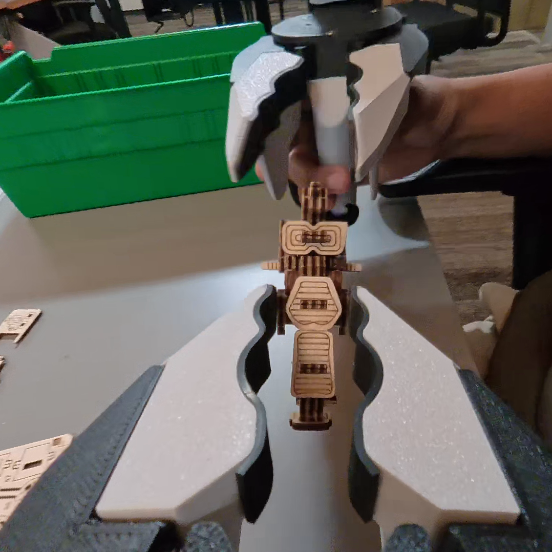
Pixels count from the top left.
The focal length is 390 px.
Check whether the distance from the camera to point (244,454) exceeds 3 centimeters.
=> Yes
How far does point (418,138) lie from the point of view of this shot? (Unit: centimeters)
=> 28.6 centimeters
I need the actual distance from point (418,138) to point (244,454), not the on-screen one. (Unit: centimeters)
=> 27.4 centimeters
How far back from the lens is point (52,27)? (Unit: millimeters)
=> 3219 millimeters
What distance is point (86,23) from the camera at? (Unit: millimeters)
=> 3217 millimeters
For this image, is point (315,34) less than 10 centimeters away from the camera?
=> No
